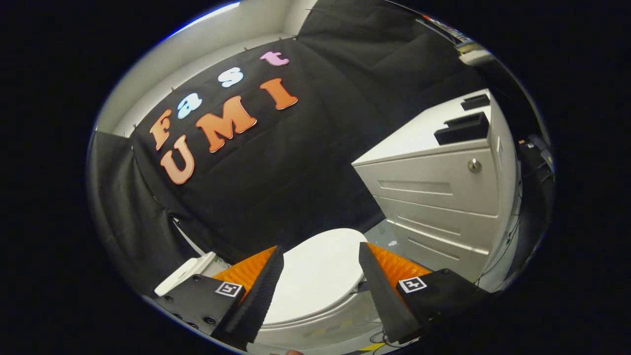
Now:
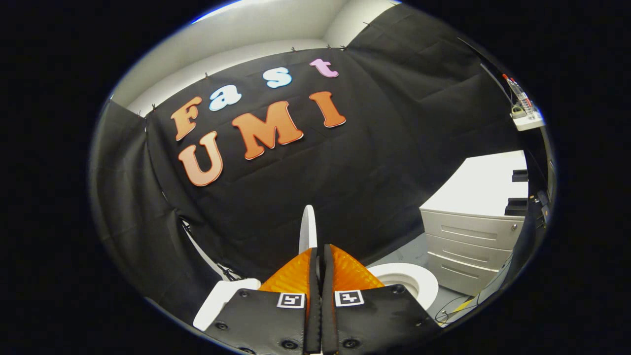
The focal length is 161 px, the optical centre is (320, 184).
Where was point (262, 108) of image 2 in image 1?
[219, 106]
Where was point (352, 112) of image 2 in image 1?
[304, 91]
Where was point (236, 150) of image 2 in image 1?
[202, 147]
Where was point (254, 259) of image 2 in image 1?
[238, 246]
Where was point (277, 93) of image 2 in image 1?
[231, 90]
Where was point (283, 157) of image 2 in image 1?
[241, 144]
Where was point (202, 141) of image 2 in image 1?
[175, 145]
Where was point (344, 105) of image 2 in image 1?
[295, 86]
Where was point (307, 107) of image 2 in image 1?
[259, 96]
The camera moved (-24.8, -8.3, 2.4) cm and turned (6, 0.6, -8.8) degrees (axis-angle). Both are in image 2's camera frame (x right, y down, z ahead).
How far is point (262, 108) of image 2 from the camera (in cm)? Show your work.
In image 1: (219, 106)
Lens distortion: too large to triangulate
Depth ≈ 86.5 cm
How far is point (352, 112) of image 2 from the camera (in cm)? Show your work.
In image 1: (304, 91)
Lens distortion: too large to triangulate
Depth ≈ 100.5 cm
